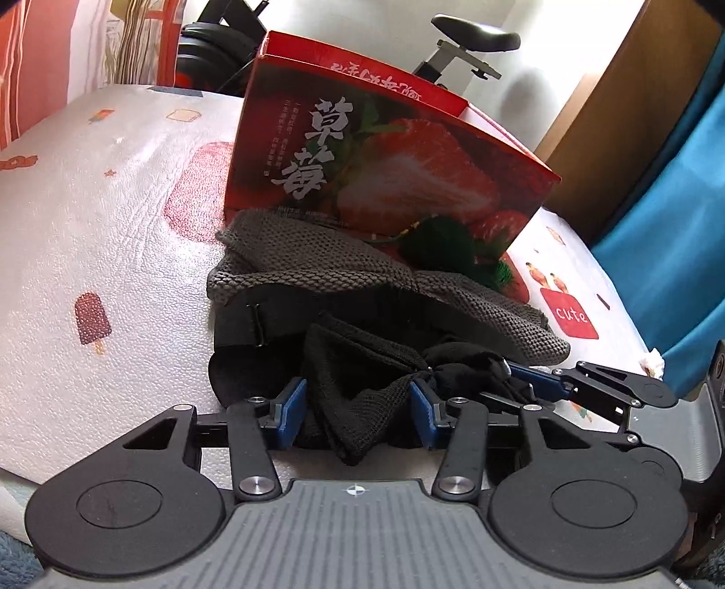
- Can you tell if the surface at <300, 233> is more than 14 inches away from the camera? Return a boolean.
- False
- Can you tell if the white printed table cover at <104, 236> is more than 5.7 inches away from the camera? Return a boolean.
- True
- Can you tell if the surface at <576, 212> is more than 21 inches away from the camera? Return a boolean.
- True
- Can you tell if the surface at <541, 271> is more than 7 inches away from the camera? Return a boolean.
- True
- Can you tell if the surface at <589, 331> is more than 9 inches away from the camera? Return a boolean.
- True
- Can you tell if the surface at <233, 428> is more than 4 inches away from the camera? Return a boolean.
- False
